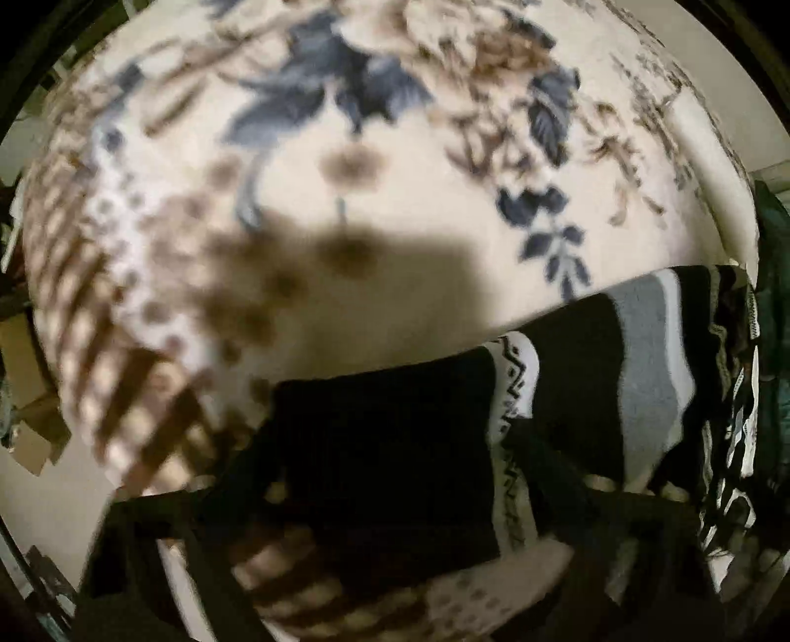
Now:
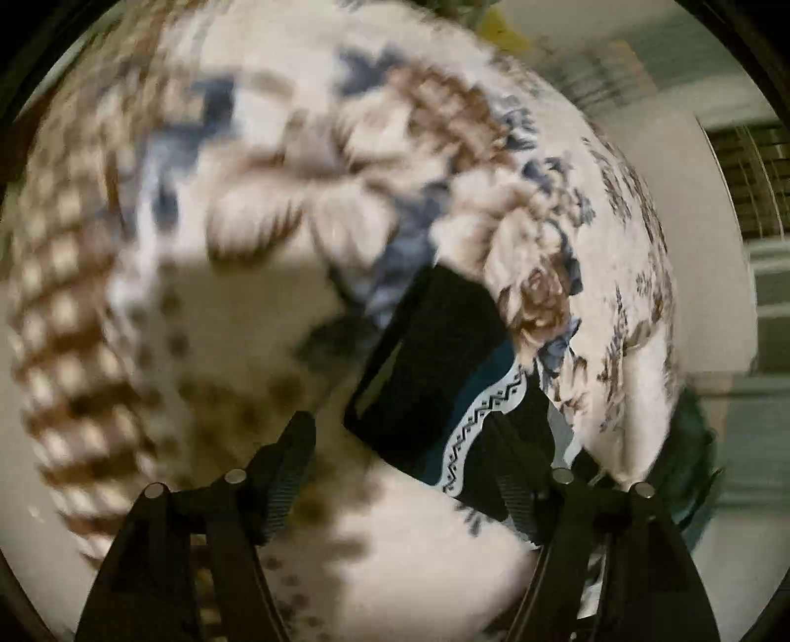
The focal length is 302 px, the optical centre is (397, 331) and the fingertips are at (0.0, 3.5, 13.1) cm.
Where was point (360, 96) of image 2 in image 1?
[235, 9]
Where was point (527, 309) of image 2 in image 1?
[488, 52]
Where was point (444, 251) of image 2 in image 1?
[349, 34]
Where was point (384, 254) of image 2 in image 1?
[288, 55]
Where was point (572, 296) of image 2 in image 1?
[549, 49]
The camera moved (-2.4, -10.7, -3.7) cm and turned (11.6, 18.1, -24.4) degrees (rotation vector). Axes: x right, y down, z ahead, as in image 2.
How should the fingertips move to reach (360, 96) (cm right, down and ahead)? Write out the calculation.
Match in image 1: (235, 9)
Lens distortion: too large to triangulate
Depth: about 16.3 cm
Right of the camera: about -2.6 cm
Down from the camera: about -16.5 cm
From the fingertips = (right, down, depth) - fingertips = (-2.6, -16.5, 16.3) - (0.0, 3.5, 13.1) = (-2.6, -20.0, 3.2) cm
Between the fingers? no
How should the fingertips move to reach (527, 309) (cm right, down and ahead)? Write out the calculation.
Match in image 1: (488, 52)
Lens distortion: too large to triangulate
Depth: about 21.6 cm
Right of the camera: about 10.0 cm
Down from the camera: about -1.7 cm
From the fingertips = (right, down, depth) - fingertips = (10.0, -1.7, 21.6) - (0.0, 3.5, 13.1) = (10.0, -5.2, 8.5) cm
Between the fingers? no
